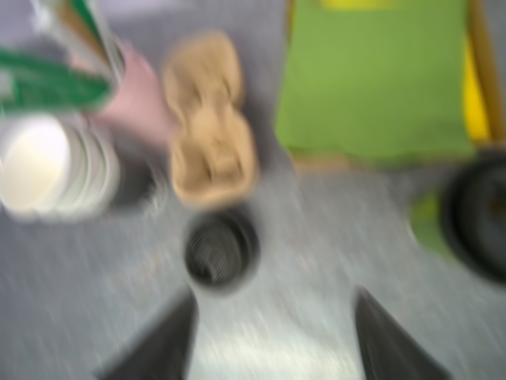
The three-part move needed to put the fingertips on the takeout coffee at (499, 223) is 14.3 cm to the right, 0.6 cm up and 4.6 cm forward.
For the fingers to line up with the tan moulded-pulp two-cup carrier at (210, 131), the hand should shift 8.0 cm to the left.
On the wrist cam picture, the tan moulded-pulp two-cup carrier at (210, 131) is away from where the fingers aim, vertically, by 1.8 cm up.
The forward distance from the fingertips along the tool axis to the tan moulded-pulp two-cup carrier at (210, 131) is 21.5 cm.
